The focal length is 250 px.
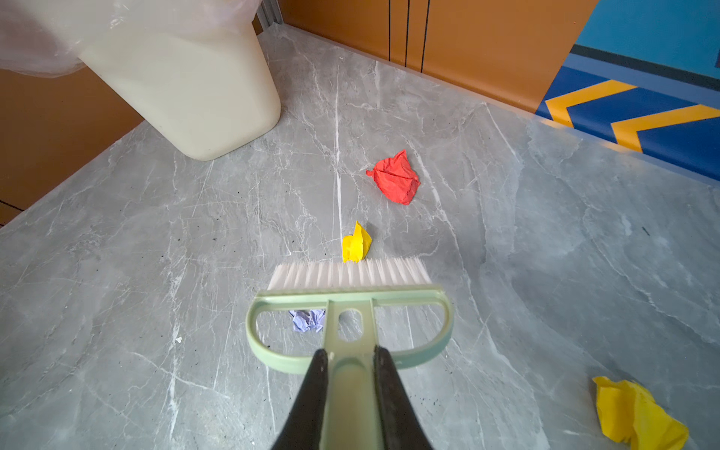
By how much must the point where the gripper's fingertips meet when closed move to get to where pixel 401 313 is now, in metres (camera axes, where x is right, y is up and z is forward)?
(0.055, -0.046, 0.176)

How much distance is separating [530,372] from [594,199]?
20.7 cm

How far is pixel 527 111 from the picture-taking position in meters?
0.400

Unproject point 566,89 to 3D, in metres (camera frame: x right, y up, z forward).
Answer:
(0.296, 0.165, 0.347)

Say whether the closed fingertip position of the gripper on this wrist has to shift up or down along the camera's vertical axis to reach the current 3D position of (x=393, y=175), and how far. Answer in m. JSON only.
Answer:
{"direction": "up", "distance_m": 0.102}

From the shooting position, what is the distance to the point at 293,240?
0.329 meters

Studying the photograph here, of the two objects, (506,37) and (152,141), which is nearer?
(506,37)

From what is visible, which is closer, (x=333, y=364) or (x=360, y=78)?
(x=333, y=364)

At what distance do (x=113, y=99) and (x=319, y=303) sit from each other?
0.606 meters

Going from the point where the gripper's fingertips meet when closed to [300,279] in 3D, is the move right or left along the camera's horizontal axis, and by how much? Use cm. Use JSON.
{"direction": "left", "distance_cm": 2.5}

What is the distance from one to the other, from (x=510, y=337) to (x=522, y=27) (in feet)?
1.188

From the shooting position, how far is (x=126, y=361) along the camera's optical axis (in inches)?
11.39

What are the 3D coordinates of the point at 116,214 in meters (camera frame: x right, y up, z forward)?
(-0.366, 0.003, 0.395)

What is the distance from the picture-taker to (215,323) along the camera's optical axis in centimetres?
29.4

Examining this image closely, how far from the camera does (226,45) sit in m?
0.306

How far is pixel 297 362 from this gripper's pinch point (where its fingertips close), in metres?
0.020

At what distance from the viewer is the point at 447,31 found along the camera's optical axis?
15.68 inches

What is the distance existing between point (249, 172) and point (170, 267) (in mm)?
163

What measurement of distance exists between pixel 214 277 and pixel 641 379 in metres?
0.440

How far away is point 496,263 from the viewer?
0.280m

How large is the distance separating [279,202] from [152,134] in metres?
0.319

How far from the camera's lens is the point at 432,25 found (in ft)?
1.332

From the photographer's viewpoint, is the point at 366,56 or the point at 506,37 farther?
the point at 366,56

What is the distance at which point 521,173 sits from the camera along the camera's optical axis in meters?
0.327

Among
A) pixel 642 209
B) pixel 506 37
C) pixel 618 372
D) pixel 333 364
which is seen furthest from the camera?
pixel 506 37

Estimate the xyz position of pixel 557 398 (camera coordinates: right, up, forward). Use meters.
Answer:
(0.181, -0.148, 0.221)

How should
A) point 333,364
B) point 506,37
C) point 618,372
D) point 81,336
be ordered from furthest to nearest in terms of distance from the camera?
point 506,37, point 81,336, point 618,372, point 333,364
